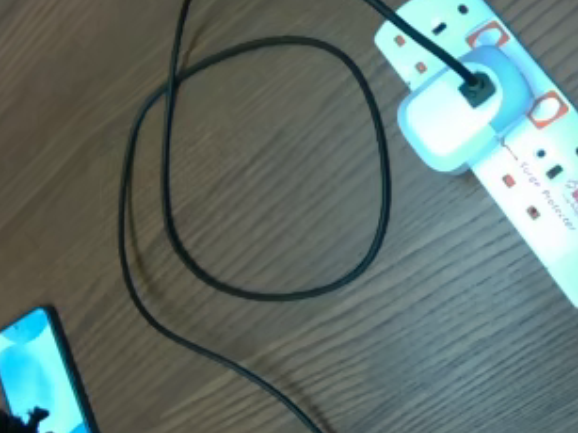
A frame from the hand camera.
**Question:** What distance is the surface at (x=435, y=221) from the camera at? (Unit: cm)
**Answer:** 38.1cm or so.

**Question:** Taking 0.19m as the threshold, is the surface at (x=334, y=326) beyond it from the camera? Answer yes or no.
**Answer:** yes

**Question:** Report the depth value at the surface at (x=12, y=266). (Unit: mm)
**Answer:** About 545mm.

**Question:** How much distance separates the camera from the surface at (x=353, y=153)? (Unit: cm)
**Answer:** It's roughly 40.9cm from the lens.

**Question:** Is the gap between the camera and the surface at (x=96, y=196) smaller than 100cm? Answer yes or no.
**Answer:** yes

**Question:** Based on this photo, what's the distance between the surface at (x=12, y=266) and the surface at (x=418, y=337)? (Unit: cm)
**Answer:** It comes to 36.1cm.

